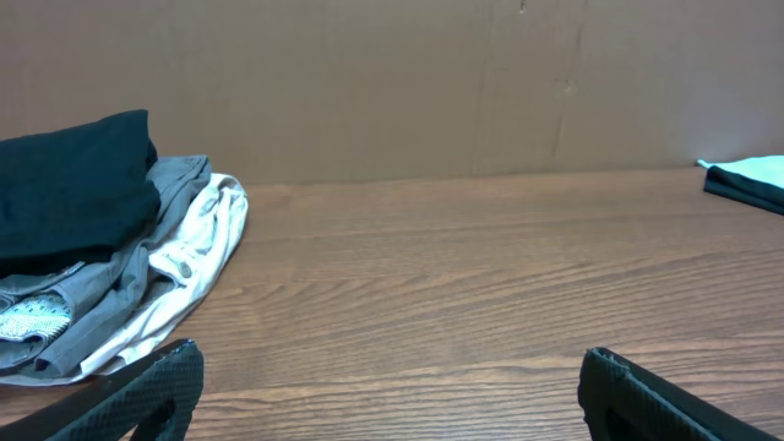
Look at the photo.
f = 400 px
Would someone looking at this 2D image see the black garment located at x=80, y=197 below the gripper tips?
no
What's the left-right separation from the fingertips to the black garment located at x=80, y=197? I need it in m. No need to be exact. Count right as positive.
-0.26
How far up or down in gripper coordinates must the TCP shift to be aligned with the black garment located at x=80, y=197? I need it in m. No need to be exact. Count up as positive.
-0.05
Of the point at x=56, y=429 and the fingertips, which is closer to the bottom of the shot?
the point at x=56, y=429
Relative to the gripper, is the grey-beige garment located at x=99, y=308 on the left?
yes
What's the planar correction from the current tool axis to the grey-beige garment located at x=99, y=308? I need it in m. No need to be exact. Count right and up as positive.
(-0.22, -0.12)
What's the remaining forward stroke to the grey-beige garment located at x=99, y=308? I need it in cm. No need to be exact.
17
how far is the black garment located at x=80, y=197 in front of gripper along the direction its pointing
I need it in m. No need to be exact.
0.23
